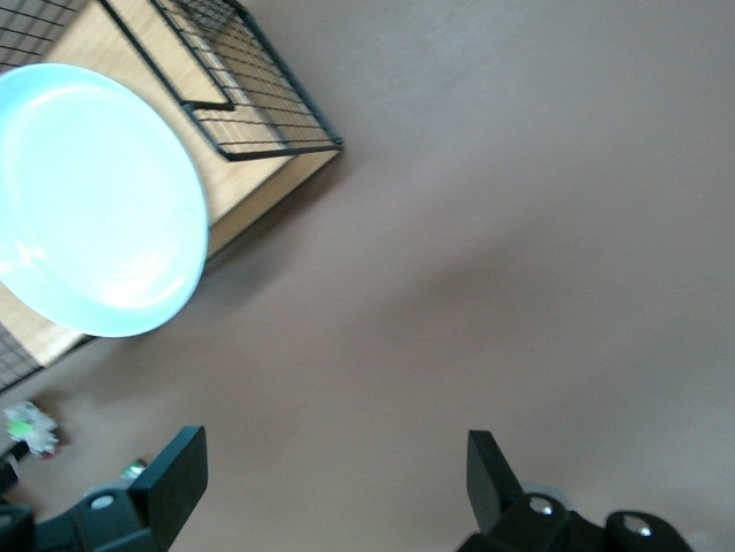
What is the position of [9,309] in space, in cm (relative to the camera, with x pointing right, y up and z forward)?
(-28.7, -2.6, 35.0)

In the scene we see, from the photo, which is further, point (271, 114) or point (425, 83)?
point (425, 83)

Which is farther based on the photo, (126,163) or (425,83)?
(425,83)

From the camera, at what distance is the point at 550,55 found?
1.279 feet

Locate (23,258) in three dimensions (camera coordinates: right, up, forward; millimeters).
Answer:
(-258, 15, 327)

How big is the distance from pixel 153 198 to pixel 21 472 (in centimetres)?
63.4

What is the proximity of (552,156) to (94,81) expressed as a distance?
37.3 cm

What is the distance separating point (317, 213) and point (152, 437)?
0.400 m

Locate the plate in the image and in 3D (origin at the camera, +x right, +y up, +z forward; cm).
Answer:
[92,196], at (-19.9, 5.8, 31.5)

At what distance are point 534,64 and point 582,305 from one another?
0.773 ft

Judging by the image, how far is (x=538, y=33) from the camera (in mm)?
386

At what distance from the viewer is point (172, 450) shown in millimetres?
130

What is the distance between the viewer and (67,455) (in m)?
0.645

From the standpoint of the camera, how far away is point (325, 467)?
569 millimetres

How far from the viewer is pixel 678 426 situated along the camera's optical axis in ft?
1.544

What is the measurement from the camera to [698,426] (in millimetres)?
467

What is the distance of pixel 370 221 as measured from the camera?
18.25 inches

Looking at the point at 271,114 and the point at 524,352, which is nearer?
the point at 271,114
